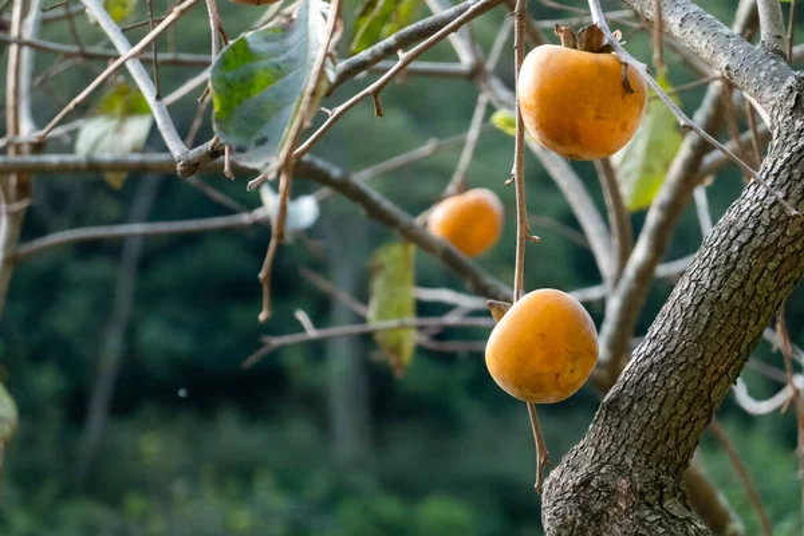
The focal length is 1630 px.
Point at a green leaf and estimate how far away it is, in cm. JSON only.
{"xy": [649, 153], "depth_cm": 117.0}
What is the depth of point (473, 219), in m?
1.388
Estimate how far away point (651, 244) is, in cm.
115.5
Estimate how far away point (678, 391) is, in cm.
80.7
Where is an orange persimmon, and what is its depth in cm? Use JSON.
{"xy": [580, 97], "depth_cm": 76.9}
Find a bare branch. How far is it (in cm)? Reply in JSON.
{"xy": [137, 229], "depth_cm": 126.4}
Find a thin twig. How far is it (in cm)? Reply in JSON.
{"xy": [359, 330], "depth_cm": 119.4}
